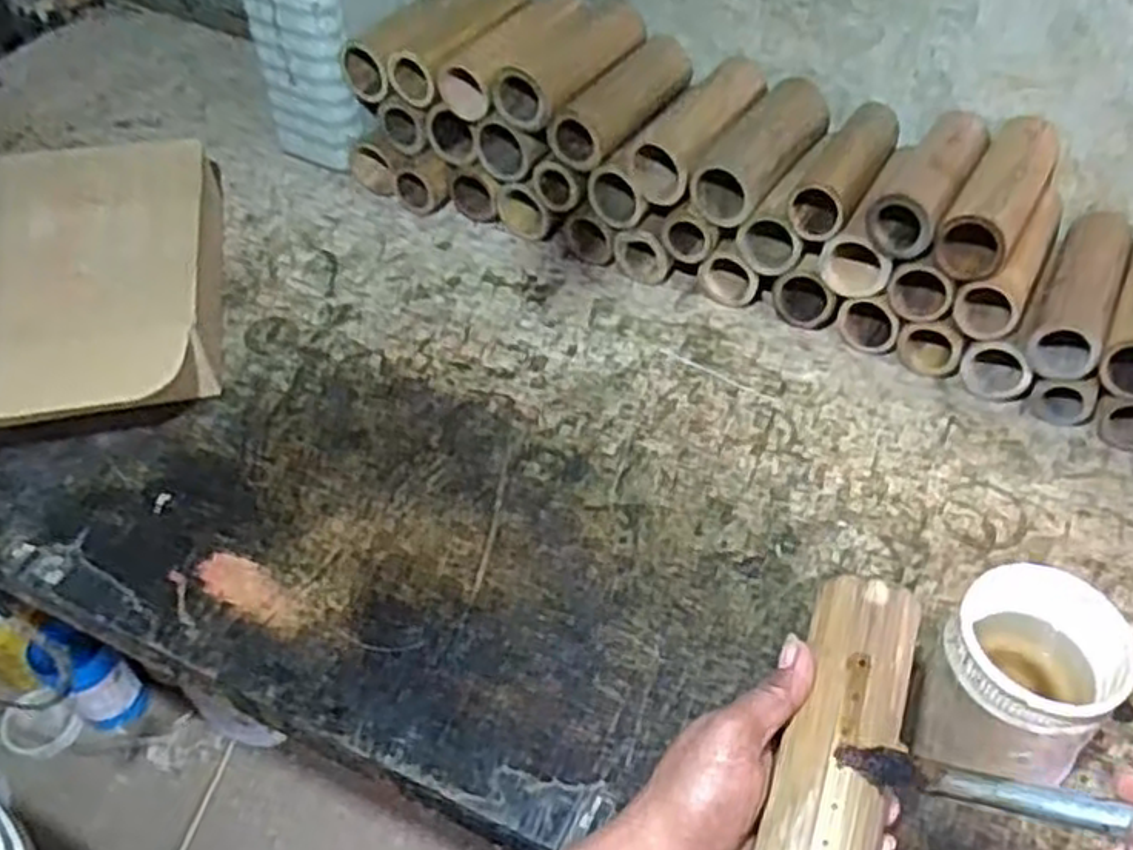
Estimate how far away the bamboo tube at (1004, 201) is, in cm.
80.2
